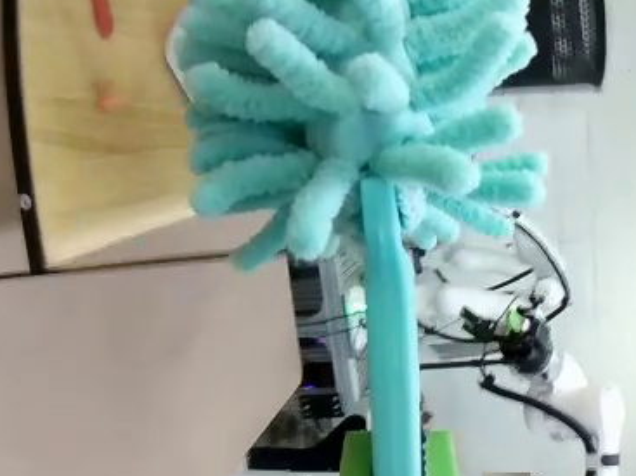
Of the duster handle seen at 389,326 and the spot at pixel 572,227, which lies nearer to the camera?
the duster handle seen at 389,326
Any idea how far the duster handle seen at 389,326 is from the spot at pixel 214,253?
71.6 cm
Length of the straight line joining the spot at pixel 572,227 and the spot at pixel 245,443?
365.1 cm
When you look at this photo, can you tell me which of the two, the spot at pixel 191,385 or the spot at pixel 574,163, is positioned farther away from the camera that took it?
the spot at pixel 574,163
